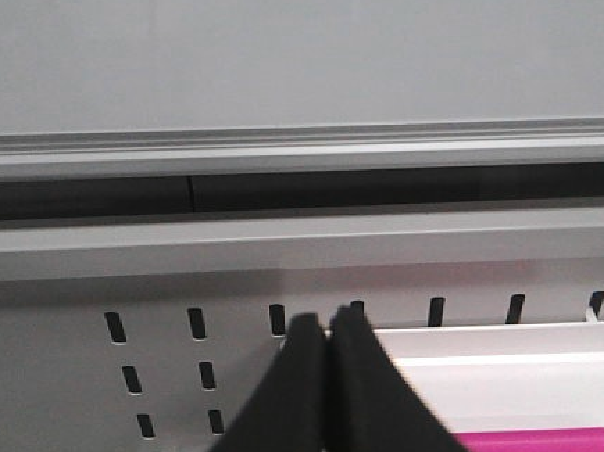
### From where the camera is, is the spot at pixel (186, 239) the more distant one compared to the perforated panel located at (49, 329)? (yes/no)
no

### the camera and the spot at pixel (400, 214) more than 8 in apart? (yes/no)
yes

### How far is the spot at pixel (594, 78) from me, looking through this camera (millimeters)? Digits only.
250

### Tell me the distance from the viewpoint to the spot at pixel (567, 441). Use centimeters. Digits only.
31.1

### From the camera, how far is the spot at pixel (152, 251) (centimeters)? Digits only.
30.6

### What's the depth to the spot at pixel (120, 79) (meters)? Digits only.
0.250

